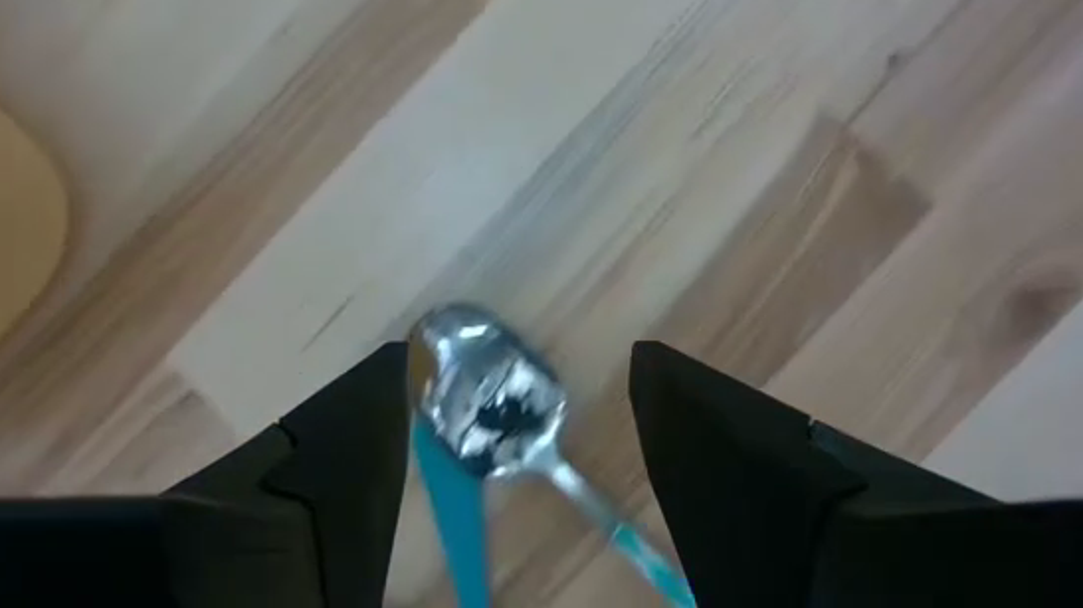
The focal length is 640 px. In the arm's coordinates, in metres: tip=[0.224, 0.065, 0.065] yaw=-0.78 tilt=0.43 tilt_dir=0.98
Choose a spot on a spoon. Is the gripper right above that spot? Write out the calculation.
Spoon: at (486, 391)
Where the gripper would land: (523, 345)
Error right in the image ≈ -0.011 m
Error up in the image ≈ -0.013 m
Image right, in the arm's axes = (cos(yaw), sin(yaw)) = (cos(-0.78), sin(-0.78)) = (0.711, -0.703)
Image up, in the arm's axes = (-sin(yaw), cos(yaw)) = (0.703, 0.711)
Move = error right * image right + error up * image up = -0.011 * (0.711, -0.703) + (-0.013) * (0.703, 0.711) = (-0.017, -0.002) m
New position = tip + move = (0.224, 0.065) + (-0.017, -0.002) = (0.207, 0.063) m
Length of the move = sqrt((-0.017)^2 + (-0.002)^2) = 0.017 m
Lined up (within 0.02 m)? 0.017 < 0.02, so yes
